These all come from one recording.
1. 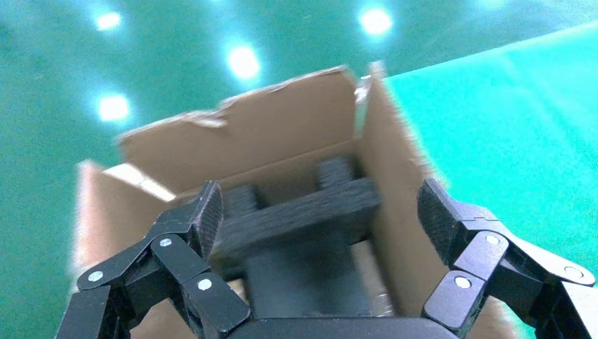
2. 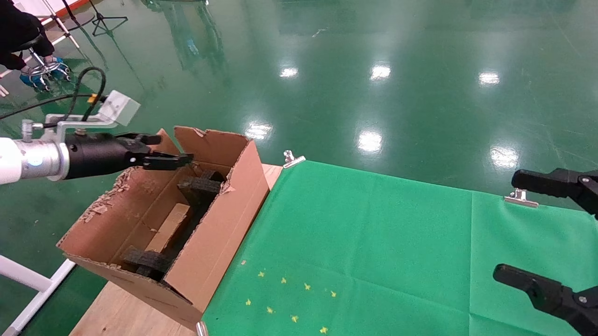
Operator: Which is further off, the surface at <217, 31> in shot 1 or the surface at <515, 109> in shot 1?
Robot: the surface at <217, 31> in shot 1
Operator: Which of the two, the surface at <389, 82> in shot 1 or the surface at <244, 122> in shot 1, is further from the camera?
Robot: the surface at <389, 82> in shot 1
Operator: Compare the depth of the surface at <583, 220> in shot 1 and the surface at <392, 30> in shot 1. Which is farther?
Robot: the surface at <392, 30> in shot 1
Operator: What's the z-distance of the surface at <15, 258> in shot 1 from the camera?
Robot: 44 cm
